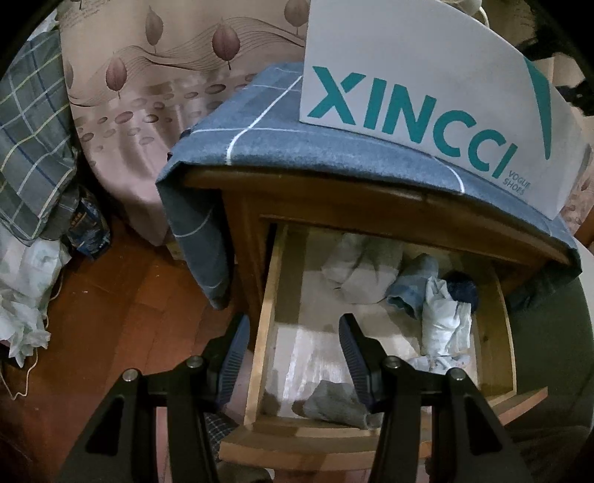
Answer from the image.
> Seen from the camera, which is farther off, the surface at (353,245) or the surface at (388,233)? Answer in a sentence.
The surface at (353,245) sits farther back.
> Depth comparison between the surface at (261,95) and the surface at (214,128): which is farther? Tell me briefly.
The surface at (261,95).
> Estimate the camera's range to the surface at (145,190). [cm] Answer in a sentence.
The camera is 43.5 centimeters from the surface at (145,190).
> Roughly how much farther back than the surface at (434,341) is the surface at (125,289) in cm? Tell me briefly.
32.2 centimeters behind.
